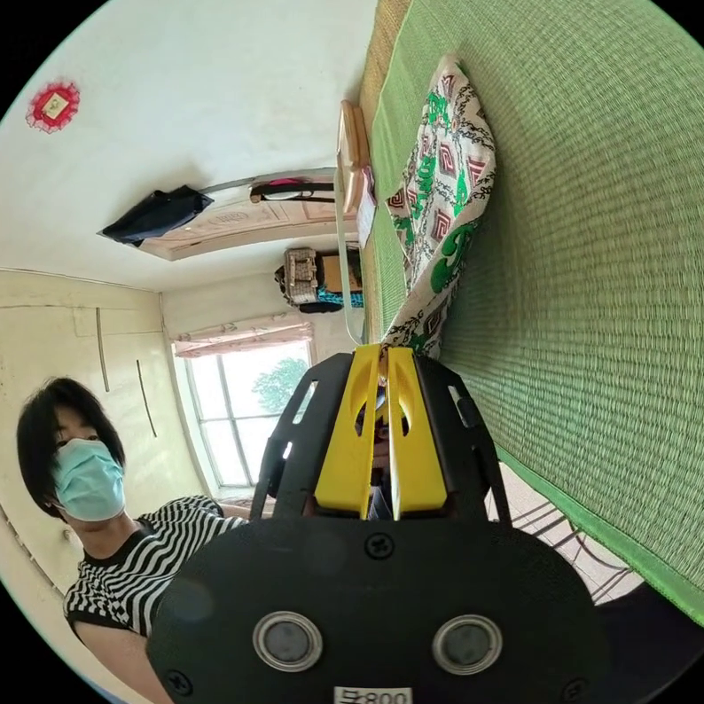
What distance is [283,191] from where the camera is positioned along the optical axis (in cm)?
114.1

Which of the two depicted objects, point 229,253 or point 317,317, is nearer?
point 229,253

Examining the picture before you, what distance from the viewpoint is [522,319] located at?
170 mm

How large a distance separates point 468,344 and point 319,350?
2.768 m

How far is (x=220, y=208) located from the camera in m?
1.318

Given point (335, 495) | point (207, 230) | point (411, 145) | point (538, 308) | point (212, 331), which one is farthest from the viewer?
point (212, 331)

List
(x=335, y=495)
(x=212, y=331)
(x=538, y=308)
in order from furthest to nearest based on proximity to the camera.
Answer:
(x=212, y=331), (x=538, y=308), (x=335, y=495)

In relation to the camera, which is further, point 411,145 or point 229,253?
point 229,253

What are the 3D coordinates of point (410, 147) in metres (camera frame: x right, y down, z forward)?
(0.095, -0.372, 0.352)

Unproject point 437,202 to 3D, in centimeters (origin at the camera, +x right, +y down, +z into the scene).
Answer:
(11.1, -20.2, 28.5)

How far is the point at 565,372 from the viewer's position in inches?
5.08

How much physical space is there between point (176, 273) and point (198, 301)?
61.9 centimetres

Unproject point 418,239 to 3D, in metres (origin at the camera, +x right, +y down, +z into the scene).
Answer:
(0.099, -0.173, 0.350)

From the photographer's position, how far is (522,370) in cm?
17.6

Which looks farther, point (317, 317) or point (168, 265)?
point (317, 317)

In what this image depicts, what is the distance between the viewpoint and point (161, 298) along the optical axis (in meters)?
2.705

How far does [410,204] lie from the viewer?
33.8 cm

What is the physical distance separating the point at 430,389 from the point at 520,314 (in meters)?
0.143

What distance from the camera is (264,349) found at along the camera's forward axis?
3.025m

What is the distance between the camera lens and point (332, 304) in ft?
8.731

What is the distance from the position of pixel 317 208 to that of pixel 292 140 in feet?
2.613

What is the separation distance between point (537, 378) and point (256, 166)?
1.391 m

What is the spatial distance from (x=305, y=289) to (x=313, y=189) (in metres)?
1.161
